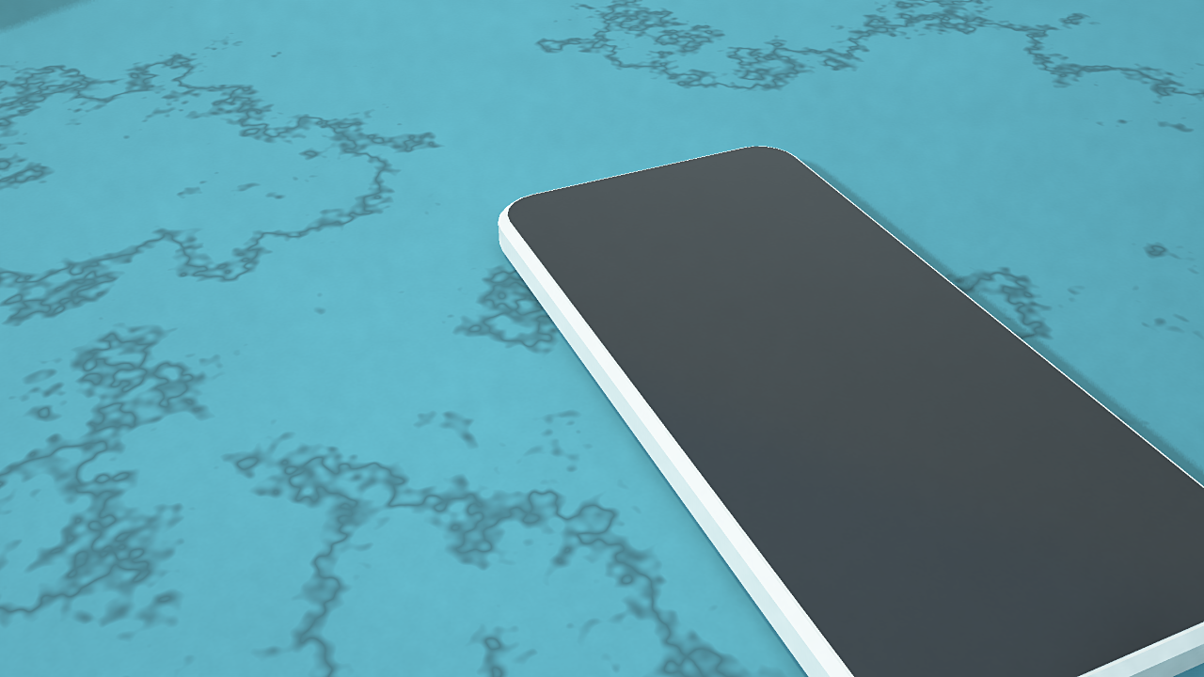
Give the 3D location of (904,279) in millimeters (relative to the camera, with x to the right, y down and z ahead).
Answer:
(57, -11, 226)

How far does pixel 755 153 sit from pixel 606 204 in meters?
0.040

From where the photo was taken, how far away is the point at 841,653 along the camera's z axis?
6.12 inches

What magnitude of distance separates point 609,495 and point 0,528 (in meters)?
0.095

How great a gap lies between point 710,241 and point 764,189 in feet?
0.080

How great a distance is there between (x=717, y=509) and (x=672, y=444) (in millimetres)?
15

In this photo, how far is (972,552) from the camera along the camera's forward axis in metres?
0.170

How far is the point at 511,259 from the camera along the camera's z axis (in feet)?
0.796

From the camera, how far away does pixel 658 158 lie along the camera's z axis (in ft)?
0.928

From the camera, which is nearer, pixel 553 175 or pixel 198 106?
pixel 553 175

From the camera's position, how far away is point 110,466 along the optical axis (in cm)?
19.7

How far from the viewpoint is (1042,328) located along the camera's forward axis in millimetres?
227

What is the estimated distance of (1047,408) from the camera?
195 millimetres

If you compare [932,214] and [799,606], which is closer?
[799,606]

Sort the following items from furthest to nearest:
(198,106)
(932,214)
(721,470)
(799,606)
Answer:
(198,106)
(932,214)
(721,470)
(799,606)

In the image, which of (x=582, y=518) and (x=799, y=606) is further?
(x=582, y=518)

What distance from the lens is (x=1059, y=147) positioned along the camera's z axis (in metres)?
0.287

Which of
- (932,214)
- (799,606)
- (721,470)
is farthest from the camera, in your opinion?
(932,214)

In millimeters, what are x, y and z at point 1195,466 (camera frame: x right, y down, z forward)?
(98, 21, 196)

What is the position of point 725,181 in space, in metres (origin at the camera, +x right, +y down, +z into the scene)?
(0.027, -0.034, 0.257)

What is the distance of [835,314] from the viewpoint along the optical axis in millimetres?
217

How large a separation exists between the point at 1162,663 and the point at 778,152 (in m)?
0.143
